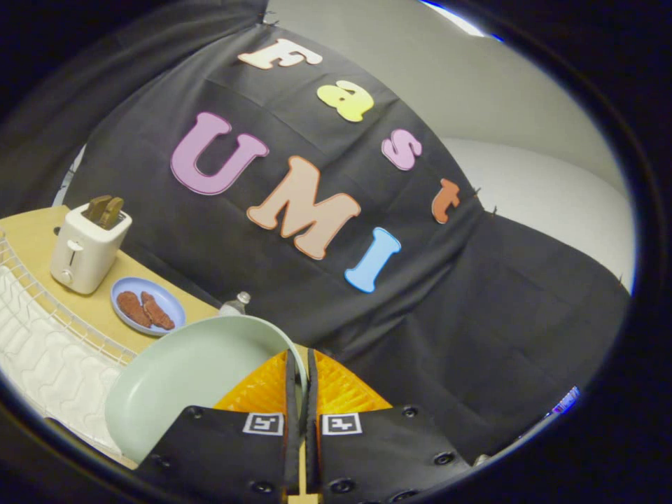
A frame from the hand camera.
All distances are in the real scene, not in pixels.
1. I'm wondering how far pixel <268, 291> is from pixel <115, 316>. Answer in a sentence.
It comes to 0.568 meters.
2. Now determine: pixel <429, 111> or pixel <185, 176>, which is farther from the camera? Answer in a sentence.
Pixel <429, 111> is further away.
3. How far is pixel <288, 297> from me, looking through this camera? Tell me briefly.
0.865 meters, roughly.
4. For this image, is pixel <495, 234> less than 0.6 meters away from the camera? Return a boolean.
False
5. Judging by depth only, is pixel <115, 316> nearer to the viewer than pixel <142, 186>? Return a boolean.
True
6. How far apart, point to point, are pixel <185, 176> and pixel <288, 297>? Tell me briefly.
0.650 meters
